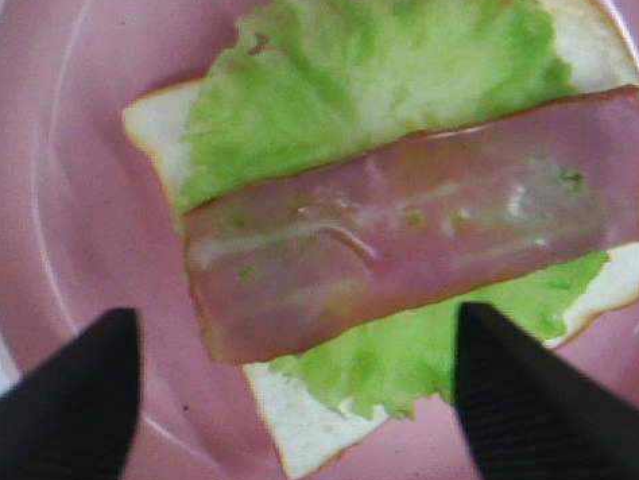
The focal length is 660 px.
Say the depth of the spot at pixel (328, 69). Approximately 159 millimetres.
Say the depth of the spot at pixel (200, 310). Approximately 161 millimetres.
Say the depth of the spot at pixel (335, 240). Approximately 161 millimetres.
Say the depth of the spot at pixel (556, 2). Approximately 174 millimetres.
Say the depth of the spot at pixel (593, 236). Approximately 175 millimetres.
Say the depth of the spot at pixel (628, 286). Approximately 190 millimetres.
